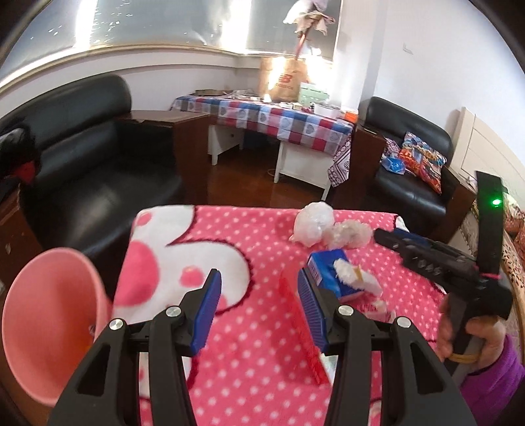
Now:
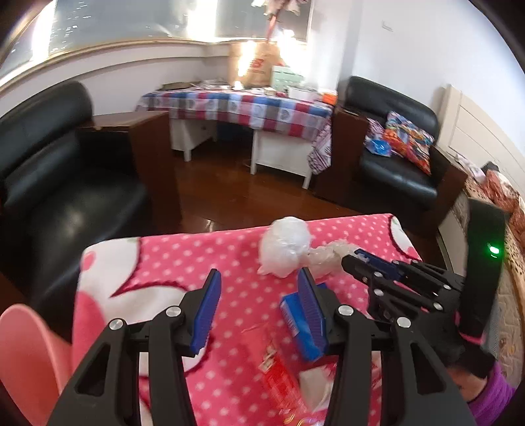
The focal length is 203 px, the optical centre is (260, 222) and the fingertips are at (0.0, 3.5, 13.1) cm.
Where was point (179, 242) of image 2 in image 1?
[229, 211]
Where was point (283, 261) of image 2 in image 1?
[311, 233]
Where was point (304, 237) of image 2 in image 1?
[329, 218]
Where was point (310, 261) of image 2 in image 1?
[333, 236]
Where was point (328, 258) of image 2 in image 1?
[348, 235]
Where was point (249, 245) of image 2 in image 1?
[284, 219]
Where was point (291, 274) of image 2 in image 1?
[315, 245]
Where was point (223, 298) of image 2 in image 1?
[262, 254]
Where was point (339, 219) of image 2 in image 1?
[354, 211]
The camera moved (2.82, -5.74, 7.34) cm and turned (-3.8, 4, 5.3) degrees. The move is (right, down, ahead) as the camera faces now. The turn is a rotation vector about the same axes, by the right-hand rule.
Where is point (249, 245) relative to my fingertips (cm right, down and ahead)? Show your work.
Same point in image 1: (284, 219)
Lens distortion: small
With the camera's turn undone = (284, 219) rotated by (3.8, -4, -5.3) degrees = (269, 204)
Parallax in y = 204 - 245 = -41 px
Pixels from centre = 204 - 222 = -18 px
Depth = (focal length * move down - pixels from centre * move ahead) / parallax = (203 * (-5.74) - (-18) * 7.34) / (-41) = (-1165.22 - (-132.12)) / (-41) = -1033.1 / (-41) = 25.2 cm
Right of the camera = (x - centre x) * depth / focal length = (249 - 260) * 25.2 / 203 = -1.4 cm
Down from the camera = (y - centre y) * depth / focal length = (245 - 222) * 25.2 / 203 = 2.9 cm
Offset = (right, down, depth) - fingertips = (-1.4, 2.9, 25.2) - (0.0, 3.5, 13.1) = (-1.4, -0.6, 12.1) cm
Would the fingertips close on that exact spot? no
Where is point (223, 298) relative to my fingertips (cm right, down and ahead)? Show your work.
Same point in image 1: (262, 254)
Lens distortion: too large to triangulate
Estimated depth ~ 21.0 cm
Right of the camera ~ -4.2 cm
Down from the camera ~ 8.4 cm
Offset = (right, down, depth) - fingertips = (-4.2, 8.4, 21.0) - (0.0, 3.5, 13.1) = (-4.2, 4.9, 7.9) cm
Would the fingertips close on that exact spot? no
